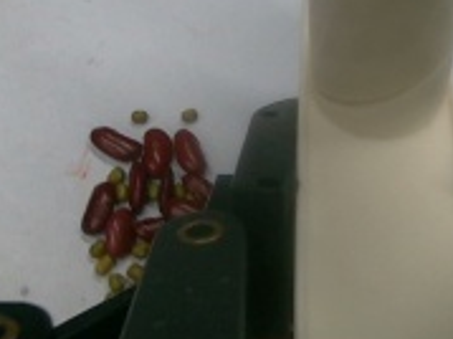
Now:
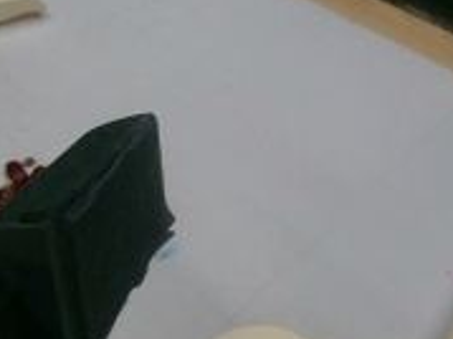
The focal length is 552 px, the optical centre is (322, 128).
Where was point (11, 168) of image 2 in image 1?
[102, 138]
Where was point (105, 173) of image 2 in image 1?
on the gripper
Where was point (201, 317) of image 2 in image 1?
out of view
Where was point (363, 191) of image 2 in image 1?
out of view
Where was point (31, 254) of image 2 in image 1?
on the gripper
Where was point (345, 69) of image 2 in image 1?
out of view
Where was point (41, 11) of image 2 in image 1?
out of view
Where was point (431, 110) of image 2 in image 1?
out of view
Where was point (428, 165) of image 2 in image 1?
out of view
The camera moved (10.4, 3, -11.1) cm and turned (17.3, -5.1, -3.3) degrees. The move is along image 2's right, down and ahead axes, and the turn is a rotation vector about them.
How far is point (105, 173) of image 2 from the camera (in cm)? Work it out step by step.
Match in image 1: it moves with the camera, so can't triangulate
Depth by eye ≈ 7.7 cm
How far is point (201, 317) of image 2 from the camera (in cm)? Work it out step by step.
Match in image 1: out of view, so can't triangulate
Depth by eye ≈ 23.3 cm
